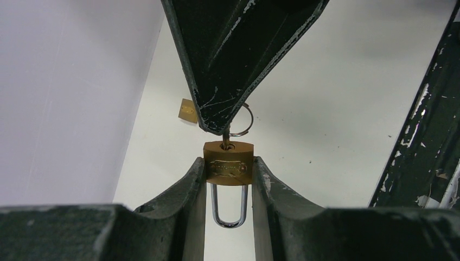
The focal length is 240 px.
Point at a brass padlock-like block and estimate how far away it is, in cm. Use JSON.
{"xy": [227, 162], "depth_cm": 13.9}
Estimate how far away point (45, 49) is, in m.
0.590
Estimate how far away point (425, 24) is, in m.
0.303
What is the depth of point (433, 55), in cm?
29.4
